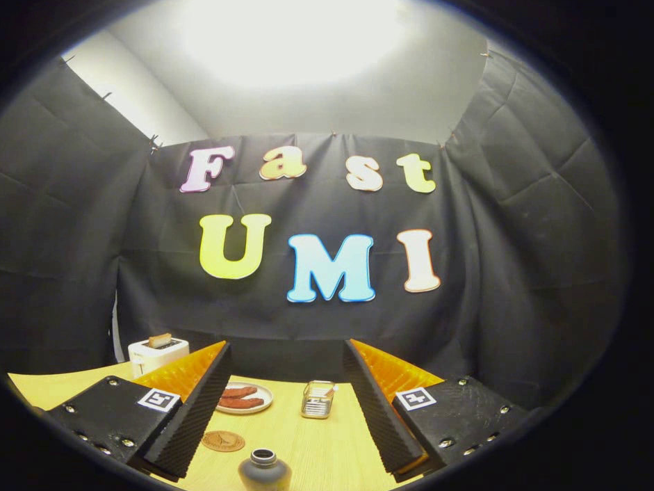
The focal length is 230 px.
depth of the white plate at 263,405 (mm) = 435
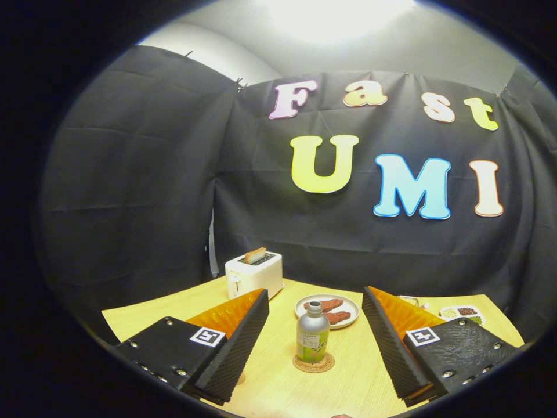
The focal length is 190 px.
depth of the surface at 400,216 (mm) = 631
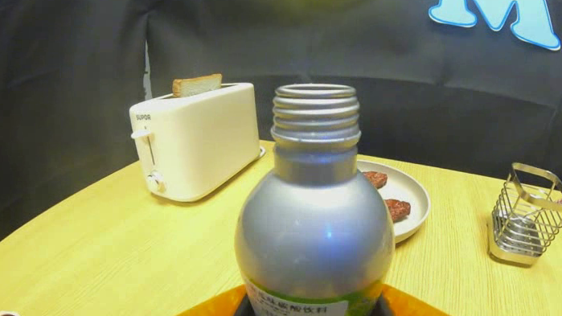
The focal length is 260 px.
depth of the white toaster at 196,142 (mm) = 339
